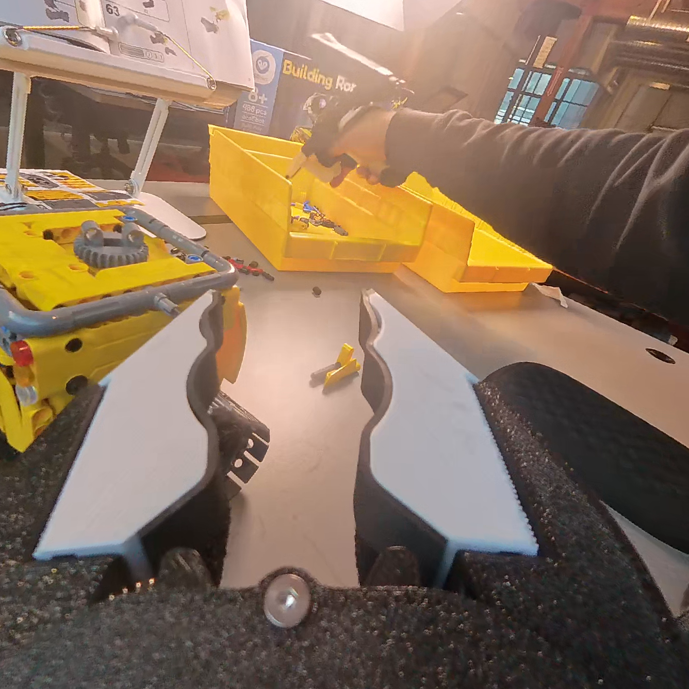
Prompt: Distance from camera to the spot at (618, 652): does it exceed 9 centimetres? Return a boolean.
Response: false

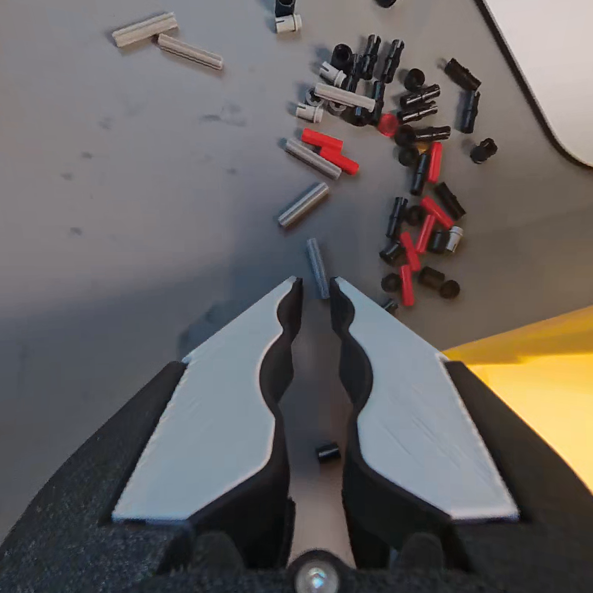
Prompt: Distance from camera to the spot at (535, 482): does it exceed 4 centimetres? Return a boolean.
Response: true

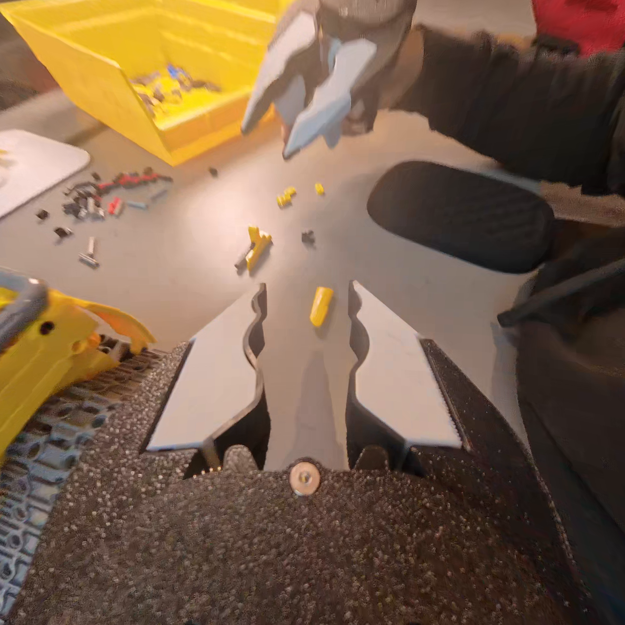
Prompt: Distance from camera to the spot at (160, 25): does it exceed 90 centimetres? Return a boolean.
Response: false

